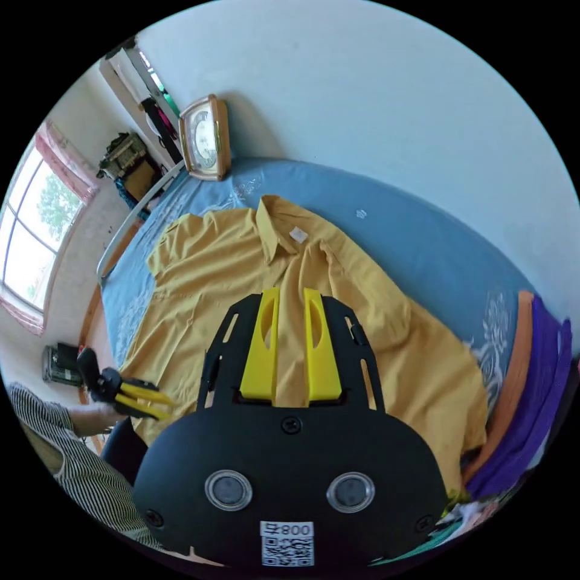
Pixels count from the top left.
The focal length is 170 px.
<question>From the viewpoint of this shot, is the spot at (184, 359) under 17 cm away? Yes or no?</question>
<answer>No.</answer>
<question>which one closer to camera, the spot at (362, 315) or the spot at (165, 342)?</question>
<answer>The spot at (362, 315).</answer>
<question>camera to the spot at (307, 182) distance pls
Report lengths in cm.</question>
<answer>44 cm.</answer>
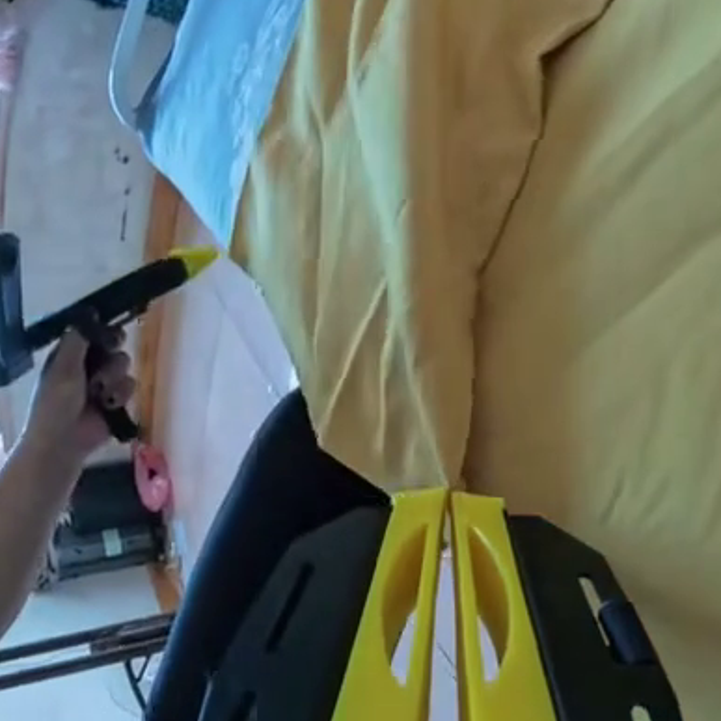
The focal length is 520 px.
<question>From the viewpoint of this shot, is the spot at (556, 490) under 10 cm away? Yes or no?</question>
<answer>No.</answer>
<question>which one closer to camera, the spot at (95, 589) or the spot at (625, 118)?</question>
<answer>The spot at (625, 118).</answer>
<question>camera to the spot at (213, 649) distance pls
Report lengths in cm.</question>
<answer>40 cm.</answer>
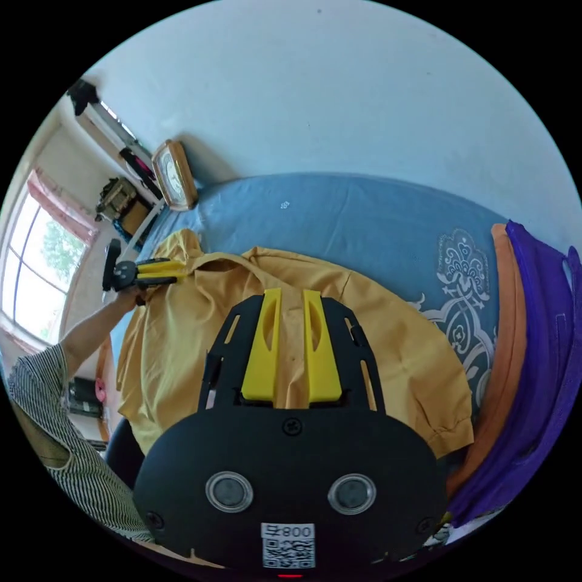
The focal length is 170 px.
<question>From the viewpoint of this shot, is the spot at (394, 247) under 12 cm away? Yes or no?</question>
<answer>No.</answer>
<question>which one closer to camera, the spot at (325, 147) or the spot at (368, 230)?</question>
<answer>The spot at (368, 230).</answer>
<question>camera to the spot at (422, 411) distance pls
Report lengths in cm.</question>
<answer>15 cm.</answer>
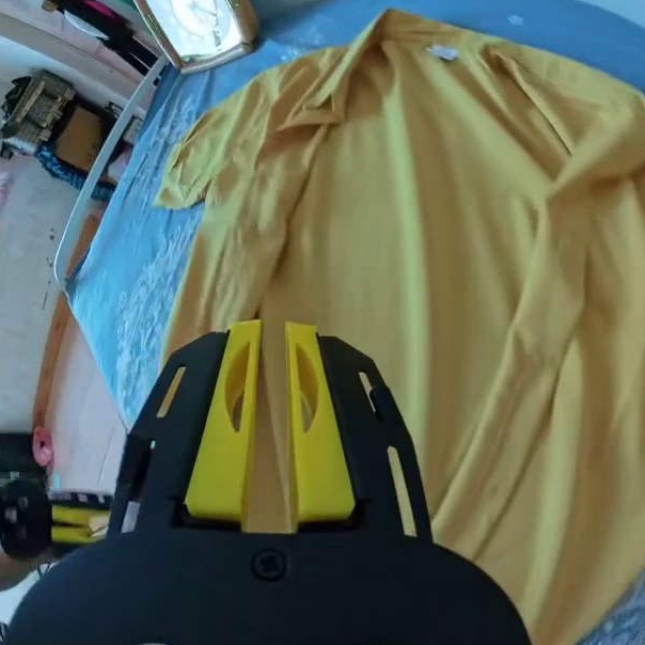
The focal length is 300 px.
<question>From the viewpoint of this shot, is the spot at (64, 366) under 480 cm away? Yes or no?</question>
<answer>Yes.</answer>
<question>which one closer to camera, the spot at (153, 520) or the spot at (435, 187)?</question>
<answer>The spot at (153, 520).</answer>
<question>camera to the spot at (90, 470) distance pls
Report lengths in cm.</question>
<answer>190 cm.</answer>
